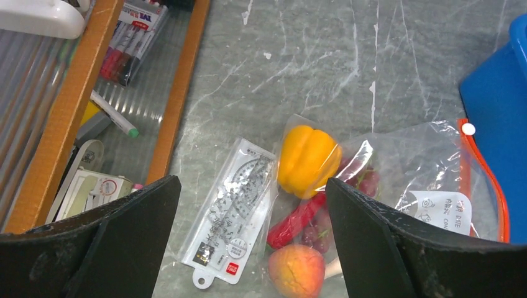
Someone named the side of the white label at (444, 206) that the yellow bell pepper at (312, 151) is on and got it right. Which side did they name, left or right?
Left
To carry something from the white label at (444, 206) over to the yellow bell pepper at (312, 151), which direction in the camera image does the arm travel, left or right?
Left
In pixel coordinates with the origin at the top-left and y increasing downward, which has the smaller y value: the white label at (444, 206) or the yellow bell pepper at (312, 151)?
The yellow bell pepper
